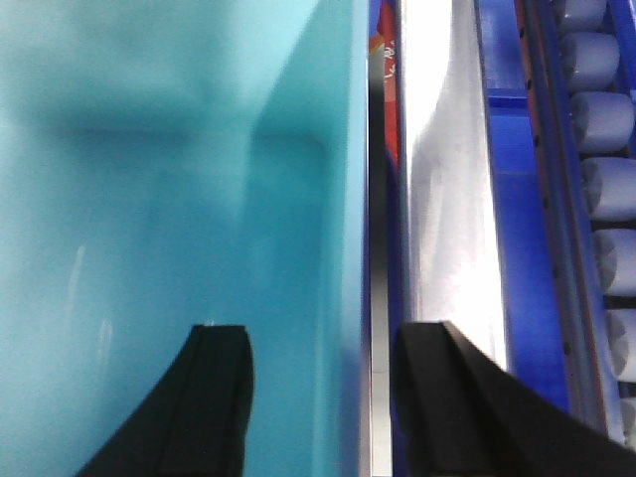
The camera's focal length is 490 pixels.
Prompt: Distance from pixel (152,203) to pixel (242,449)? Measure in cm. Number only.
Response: 13.3

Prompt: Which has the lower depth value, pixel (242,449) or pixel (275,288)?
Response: pixel (242,449)

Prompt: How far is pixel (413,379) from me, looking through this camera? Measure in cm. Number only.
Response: 9.3

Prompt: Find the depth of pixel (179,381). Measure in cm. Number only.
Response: 8.9

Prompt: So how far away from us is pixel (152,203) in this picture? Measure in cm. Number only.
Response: 20.7

